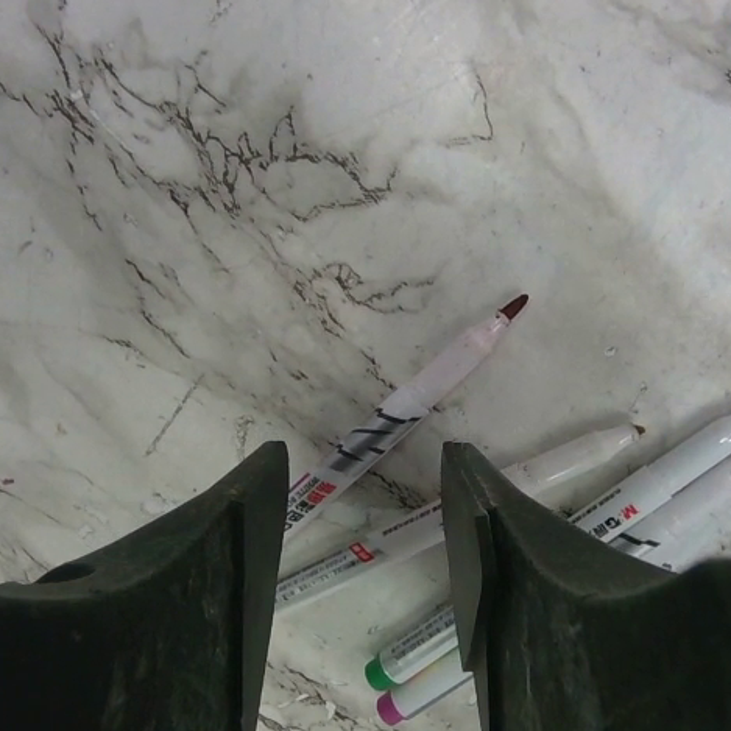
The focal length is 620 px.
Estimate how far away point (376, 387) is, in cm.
16.0
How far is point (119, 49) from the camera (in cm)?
14.6
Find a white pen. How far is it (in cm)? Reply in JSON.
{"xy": [412, 401], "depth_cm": 15.3}
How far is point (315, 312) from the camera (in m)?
0.157
